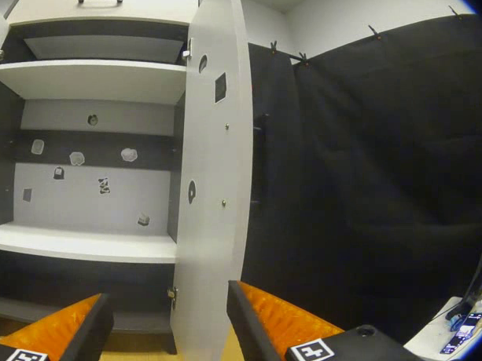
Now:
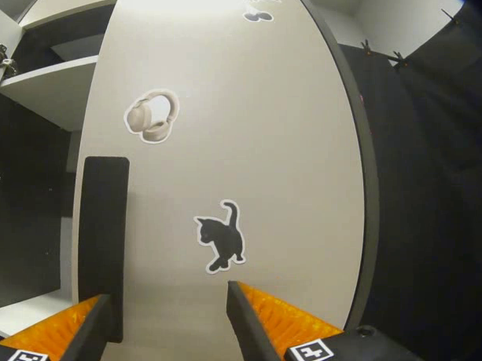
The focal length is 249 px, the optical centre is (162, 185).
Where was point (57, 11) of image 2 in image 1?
[37, 17]
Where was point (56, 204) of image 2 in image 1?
[13, 152]
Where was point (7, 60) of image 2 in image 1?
out of view
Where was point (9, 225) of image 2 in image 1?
out of view
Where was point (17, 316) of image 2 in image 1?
out of view
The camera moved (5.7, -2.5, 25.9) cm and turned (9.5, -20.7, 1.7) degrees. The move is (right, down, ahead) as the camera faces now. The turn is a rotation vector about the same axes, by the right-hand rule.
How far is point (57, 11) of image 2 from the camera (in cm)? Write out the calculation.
Same point in image 1: (37, 17)
Lens distortion: too large to triangulate
Estimated depth ≈ 32.8 cm
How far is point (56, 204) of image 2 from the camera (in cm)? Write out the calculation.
Same point in image 1: (13, 152)
Lens distortion: too large to triangulate
Estimated depth ≈ 57.1 cm
